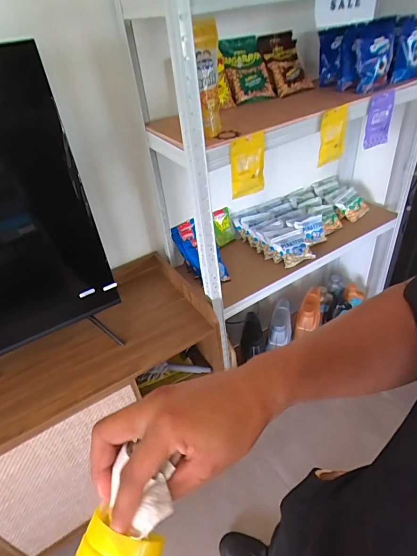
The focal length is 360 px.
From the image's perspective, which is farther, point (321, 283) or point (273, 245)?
point (321, 283)

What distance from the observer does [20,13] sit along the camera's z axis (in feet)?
2.488

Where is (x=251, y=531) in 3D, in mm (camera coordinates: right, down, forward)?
(147, 860, 1209)

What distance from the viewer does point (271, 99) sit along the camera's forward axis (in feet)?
3.780

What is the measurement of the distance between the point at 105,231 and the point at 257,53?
2.392 ft

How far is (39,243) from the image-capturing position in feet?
7.173

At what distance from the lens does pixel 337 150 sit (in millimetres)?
1012

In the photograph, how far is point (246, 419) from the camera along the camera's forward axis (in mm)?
276

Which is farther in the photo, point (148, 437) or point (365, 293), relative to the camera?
point (365, 293)

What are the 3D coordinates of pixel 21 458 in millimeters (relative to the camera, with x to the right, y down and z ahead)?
(-456, 440, 870)

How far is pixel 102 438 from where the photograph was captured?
273 millimetres

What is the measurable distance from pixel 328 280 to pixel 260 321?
1.212 feet

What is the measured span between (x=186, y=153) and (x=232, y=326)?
982mm

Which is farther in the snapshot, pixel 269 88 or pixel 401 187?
pixel 401 187

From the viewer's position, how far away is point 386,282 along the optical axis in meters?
1.745

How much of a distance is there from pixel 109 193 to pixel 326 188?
95.1cm

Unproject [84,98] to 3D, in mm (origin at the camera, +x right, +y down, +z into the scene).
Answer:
(-301, -436, 865)

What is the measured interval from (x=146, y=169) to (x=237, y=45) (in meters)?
0.478

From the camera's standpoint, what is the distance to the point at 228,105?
3.615ft

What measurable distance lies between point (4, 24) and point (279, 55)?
759mm

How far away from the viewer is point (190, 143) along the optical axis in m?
0.801

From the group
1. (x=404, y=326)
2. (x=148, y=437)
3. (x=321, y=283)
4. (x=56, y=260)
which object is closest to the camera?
(x=148, y=437)

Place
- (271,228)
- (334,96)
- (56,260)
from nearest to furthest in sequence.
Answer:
(334,96) → (271,228) → (56,260)
